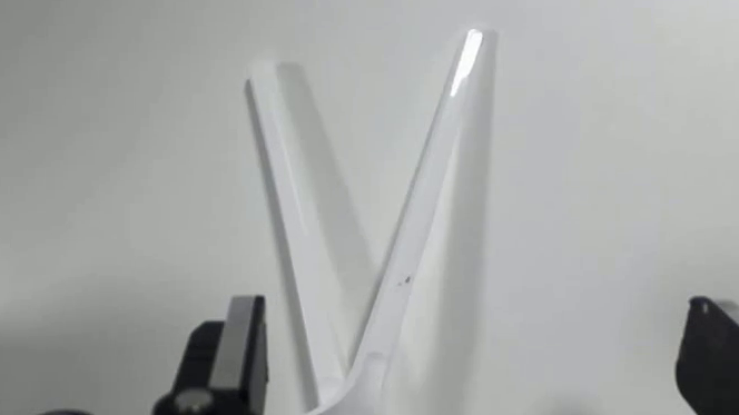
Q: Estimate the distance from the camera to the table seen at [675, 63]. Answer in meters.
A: 0.21 m
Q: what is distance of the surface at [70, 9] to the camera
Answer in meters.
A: 0.25 m
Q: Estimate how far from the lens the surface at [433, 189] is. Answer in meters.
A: 0.22 m
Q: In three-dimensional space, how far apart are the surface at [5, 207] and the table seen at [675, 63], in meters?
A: 0.21 m
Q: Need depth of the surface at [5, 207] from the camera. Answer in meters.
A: 0.24 m
